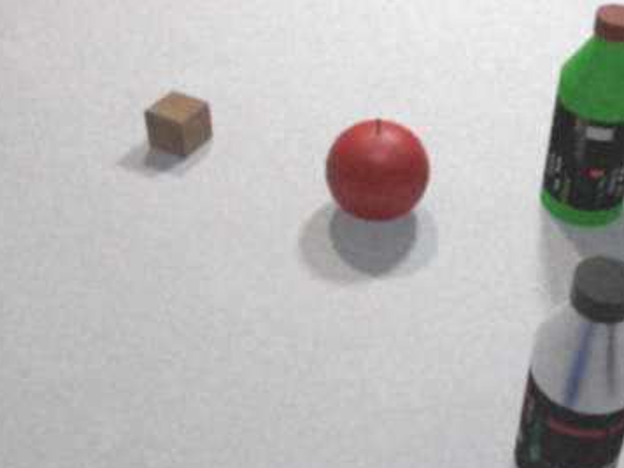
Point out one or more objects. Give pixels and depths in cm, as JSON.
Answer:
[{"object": "bottle", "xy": [596, 123], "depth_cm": 56.3}, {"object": "cube", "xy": [177, 123], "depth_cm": 67.7}]

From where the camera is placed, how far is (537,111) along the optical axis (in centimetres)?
73.8

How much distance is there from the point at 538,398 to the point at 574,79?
24.4 centimetres

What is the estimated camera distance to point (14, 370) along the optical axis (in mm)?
548

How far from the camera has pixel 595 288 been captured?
372 mm

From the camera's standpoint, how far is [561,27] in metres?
0.851

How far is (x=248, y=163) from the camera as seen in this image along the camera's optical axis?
0.693 meters

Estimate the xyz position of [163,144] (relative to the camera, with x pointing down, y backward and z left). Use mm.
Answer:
(-70, -701, 113)

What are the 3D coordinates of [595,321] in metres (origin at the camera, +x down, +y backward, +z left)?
(0.039, -0.374, -0.123)

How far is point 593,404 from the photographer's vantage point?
1.281 feet

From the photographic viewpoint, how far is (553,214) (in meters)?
0.632

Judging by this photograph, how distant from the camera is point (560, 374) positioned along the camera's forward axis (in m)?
0.391
